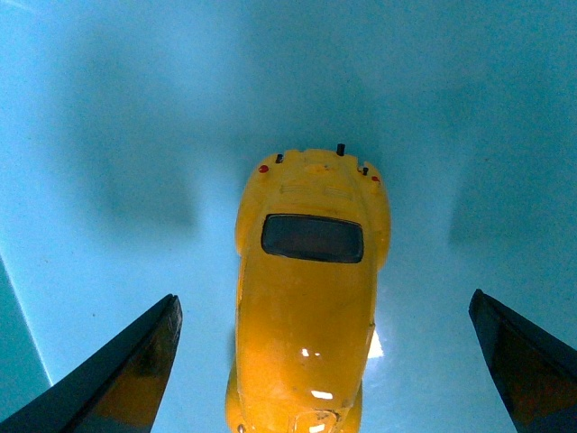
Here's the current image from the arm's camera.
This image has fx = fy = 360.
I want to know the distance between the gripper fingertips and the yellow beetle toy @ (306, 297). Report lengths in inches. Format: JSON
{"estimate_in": 0.8}

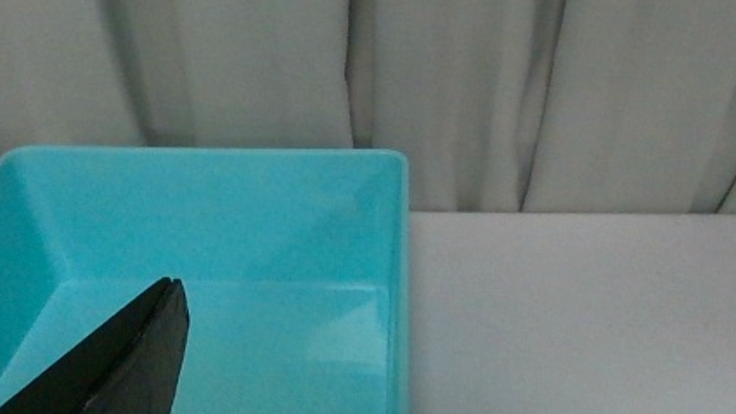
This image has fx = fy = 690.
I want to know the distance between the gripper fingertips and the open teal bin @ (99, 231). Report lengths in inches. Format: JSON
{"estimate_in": 15.5}

